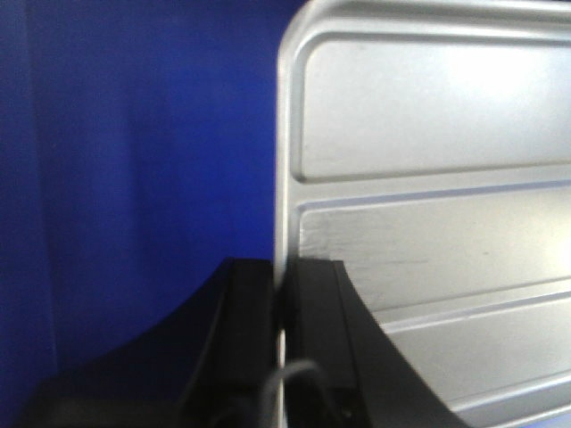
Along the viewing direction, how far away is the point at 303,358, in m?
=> It's 0.076 m away.
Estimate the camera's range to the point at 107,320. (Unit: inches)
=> That's 10.3 in.
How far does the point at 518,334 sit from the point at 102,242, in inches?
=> I get 8.9 in.
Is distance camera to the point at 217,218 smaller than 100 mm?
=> No
